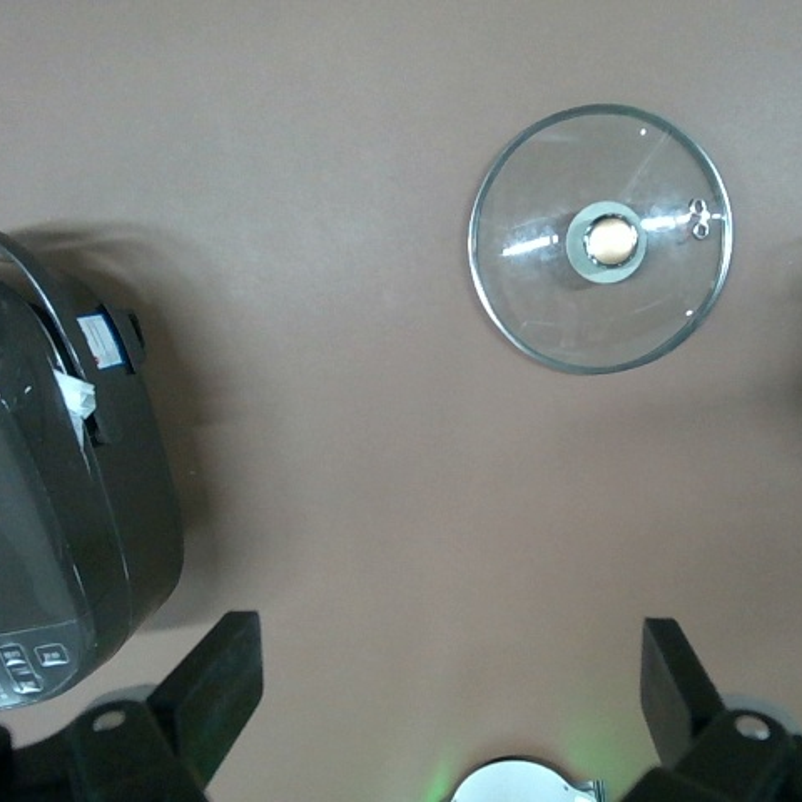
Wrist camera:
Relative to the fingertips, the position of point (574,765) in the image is lower.
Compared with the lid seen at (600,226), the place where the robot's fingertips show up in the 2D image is lower.
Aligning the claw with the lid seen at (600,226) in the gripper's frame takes 10 cm to the right and 18 cm up.
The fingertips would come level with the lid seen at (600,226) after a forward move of 39 cm.
